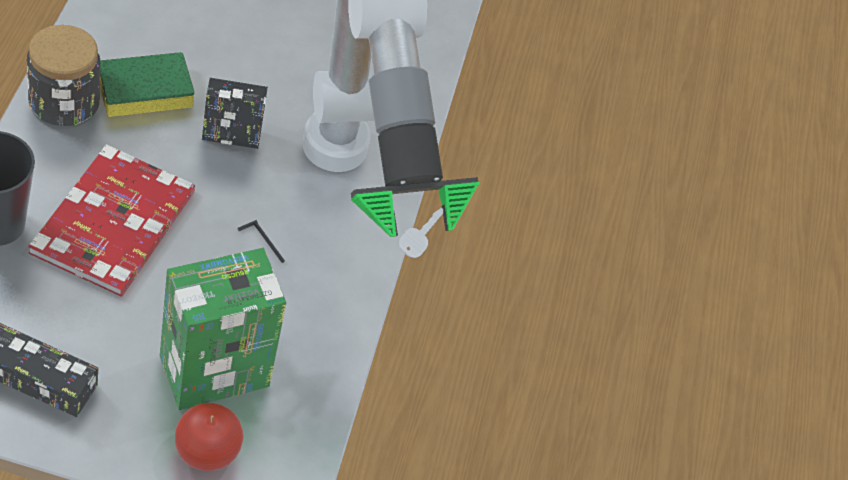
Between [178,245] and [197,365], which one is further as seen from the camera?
[178,245]

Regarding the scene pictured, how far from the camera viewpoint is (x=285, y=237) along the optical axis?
173.9 centimetres

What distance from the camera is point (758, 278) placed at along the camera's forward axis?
292.7cm

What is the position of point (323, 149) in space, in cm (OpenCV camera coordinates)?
(-12.0, -10.8, 178.4)

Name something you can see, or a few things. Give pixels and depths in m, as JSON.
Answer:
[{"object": "jar", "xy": [63, 75], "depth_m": 1.702}, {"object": "hex key", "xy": [264, 236], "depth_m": 1.729}]

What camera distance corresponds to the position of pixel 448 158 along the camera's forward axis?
296.1 centimetres

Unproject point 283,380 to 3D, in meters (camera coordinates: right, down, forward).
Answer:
(-0.153, 0.153, 1.626)

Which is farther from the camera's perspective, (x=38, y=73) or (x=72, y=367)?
(x=38, y=73)

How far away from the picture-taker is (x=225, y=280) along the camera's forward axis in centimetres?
148.7

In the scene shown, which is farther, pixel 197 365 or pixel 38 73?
pixel 38 73

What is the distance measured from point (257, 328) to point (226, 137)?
366 mm

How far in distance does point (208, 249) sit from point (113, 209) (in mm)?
117

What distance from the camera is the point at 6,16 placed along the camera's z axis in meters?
2.965

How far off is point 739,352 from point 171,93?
55.46 inches

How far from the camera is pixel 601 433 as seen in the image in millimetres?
2648

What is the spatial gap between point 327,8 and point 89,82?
0.376 m

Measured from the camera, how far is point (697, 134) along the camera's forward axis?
10.260 feet

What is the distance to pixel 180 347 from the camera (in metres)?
1.503
